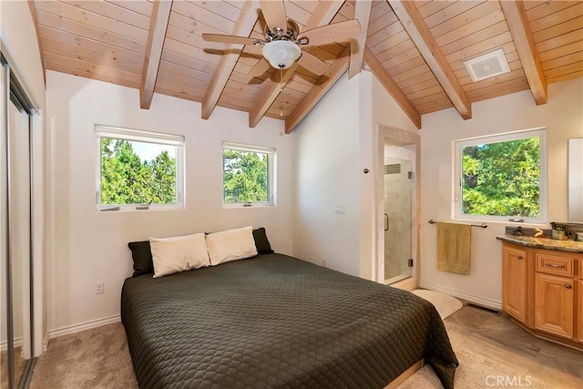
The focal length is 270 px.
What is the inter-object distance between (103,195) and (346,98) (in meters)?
2.81

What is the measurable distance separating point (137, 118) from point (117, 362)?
224 cm

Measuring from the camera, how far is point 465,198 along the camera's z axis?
339 cm

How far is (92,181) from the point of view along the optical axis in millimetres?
2613

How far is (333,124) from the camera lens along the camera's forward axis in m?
3.32

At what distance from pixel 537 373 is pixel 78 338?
12.2 feet

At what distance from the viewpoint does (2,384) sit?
146 cm

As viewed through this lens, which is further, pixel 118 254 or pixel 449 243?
pixel 449 243

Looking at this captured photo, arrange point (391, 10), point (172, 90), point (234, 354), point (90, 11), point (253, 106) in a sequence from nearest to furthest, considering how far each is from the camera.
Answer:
point (234, 354), point (90, 11), point (391, 10), point (172, 90), point (253, 106)

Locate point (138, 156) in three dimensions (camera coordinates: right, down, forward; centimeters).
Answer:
(-167, -42, 295)

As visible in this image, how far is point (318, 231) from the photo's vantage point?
3.56 metres

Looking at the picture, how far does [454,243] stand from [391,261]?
33.3 inches

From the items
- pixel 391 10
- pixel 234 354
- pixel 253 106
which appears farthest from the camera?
pixel 253 106

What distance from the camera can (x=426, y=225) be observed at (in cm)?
365

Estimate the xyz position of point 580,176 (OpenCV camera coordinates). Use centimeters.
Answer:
(274, -17, 256)

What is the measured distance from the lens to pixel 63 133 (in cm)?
248

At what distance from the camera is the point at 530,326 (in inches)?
96.8

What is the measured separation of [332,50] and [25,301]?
3.44 m

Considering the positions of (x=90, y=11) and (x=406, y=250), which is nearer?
(x=90, y=11)

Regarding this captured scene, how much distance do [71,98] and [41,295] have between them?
5.71ft

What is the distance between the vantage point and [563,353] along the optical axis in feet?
7.23

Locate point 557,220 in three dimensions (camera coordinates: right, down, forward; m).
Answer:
(2.66, 0.26, 2.70)

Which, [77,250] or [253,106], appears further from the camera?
[253,106]
